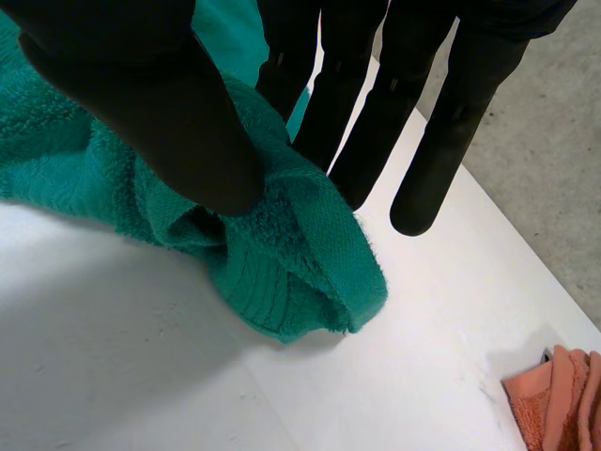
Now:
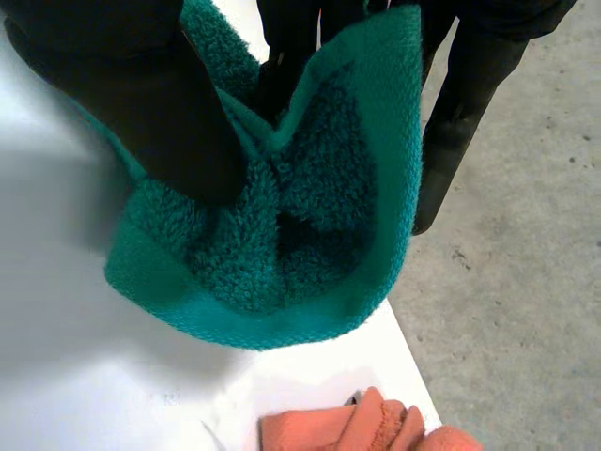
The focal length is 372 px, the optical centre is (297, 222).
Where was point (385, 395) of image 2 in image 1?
[568, 347]
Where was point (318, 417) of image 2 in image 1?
[534, 374]
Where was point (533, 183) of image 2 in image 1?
out of view
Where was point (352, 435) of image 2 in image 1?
[558, 381]
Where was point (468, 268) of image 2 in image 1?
out of view
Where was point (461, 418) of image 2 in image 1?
out of view
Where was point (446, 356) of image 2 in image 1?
out of view
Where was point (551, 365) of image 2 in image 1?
out of view
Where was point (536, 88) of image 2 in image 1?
out of view
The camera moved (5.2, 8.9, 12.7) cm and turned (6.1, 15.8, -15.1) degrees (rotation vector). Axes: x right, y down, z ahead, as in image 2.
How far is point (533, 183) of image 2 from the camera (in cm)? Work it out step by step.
Same point in image 1: out of view, so can't triangulate
Estimated depth ≈ 43.1 cm
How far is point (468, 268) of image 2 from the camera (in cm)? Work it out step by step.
Same point in image 1: out of view, so can't triangulate
Estimated depth ≈ 45.9 cm
